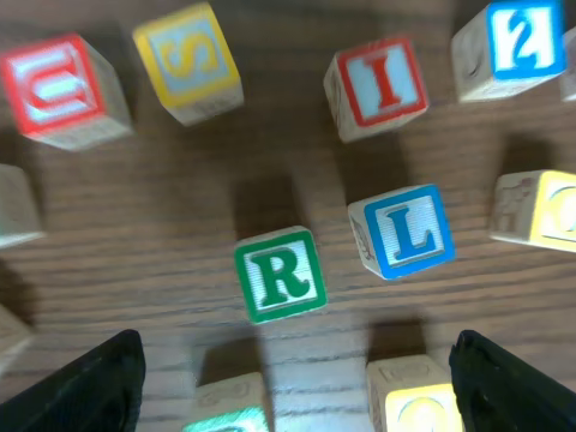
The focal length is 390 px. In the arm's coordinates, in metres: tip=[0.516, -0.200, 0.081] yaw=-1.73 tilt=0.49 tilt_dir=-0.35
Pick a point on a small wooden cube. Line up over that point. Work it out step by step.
Small wooden cube: pixel (58, 76)
Where the gripper would land: (278, 310)
Offset right in the image ≈ -0.078 m
Offset up in the image ≈ 0.083 m
Image right, in the arm's axes = (cos(yaw), sin(yaw)) = (cos(-1.73), sin(-1.73)) = (-0.159, -0.987)
Image up, in the arm's axes = (-sin(yaw), cos(yaw)) = (0.987, -0.159)
Move = offset right * image right + offset up * image up = -0.078 * (-0.159, -0.987) + 0.083 * (0.987, -0.159) = (0.094, 0.064) m
New position = tip + move = (0.516, -0.200) + (0.094, 0.064) = (0.610, -0.136) m
Distance to move = sqrt(0.094^2 + 0.064^2) = 0.114 m
Lined up before moving (within 0.02 m)? 0.114 >= 0.02, so no
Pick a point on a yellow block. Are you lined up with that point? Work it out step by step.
Yellow block: pixel (573, 204)
Where the gripper would land: (278, 310)
Offset right in the image ≈ 0.115 m
Offset up in the image ≈ 0.041 m
Image right, in the arm's axes = (cos(yaw), sin(yaw)) = (cos(-1.73), sin(-1.73)) = (-0.159, -0.987)
Image up, in the arm's axes = (-sin(yaw), cos(yaw)) = (0.987, -0.159)
Move = offset right * image right + offset up * image up = 0.115 * (-0.159, -0.987) + 0.041 * (0.987, -0.159) = (0.022, -0.120) m
New position = tip + move = (0.516, -0.200) + (0.022, -0.120) = (0.538, -0.320) m
Distance to move = sqrt(0.022^2 + (-0.120)^2) = 0.122 m
Lined up (within 0.02 m)? 0.122 >= 0.02, so no
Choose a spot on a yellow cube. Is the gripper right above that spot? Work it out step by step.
Yellow cube: pixel (180, 42)
Where the gripper would land: (278, 310)
Offset right in the image ≈ -0.037 m
Offset up in the image ≈ 0.096 m
Image right, in the arm's axes = (cos(yaw), sin(yaw)) = (cos(-1.73), sin(-1.73)) = (-0.159, -0.987)
Image up, in the arm's axes = (-sin(yaw), cos(yaw)) = (0.987, -0.159)
Move = offset right * image right + offset up * image up = -0.037 * (-0.159, -0.987) + 0.096 * (0.987, -0.159) = (0.101, 0.021) m
New position = tip + move = (0.516, -0.200) + (0.101, 0.021) = (0.617, -0.179) m
Distance to move = sqrt(0.101^2 + 0.021^2) = 0.103 m
Lined up (within 0.02 m)? 0.103 >= 0.02, so no
